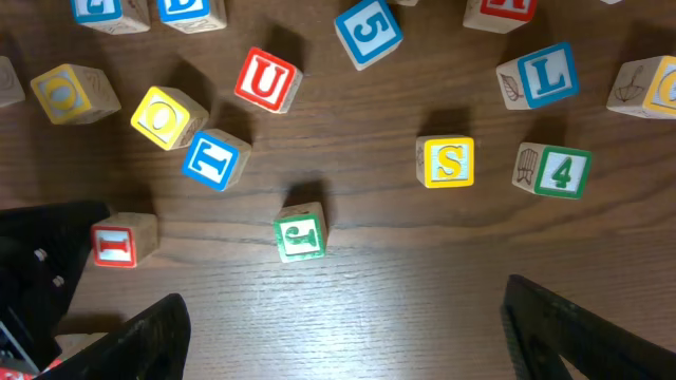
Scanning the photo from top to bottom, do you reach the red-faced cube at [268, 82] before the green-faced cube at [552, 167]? Yes
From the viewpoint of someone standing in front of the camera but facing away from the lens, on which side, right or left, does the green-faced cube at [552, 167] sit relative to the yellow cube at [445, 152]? Right
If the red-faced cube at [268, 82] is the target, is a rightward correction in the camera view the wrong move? Yes
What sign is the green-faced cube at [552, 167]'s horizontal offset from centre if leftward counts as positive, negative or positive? Negative
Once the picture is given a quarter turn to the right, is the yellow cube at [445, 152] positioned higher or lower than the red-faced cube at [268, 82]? Lower
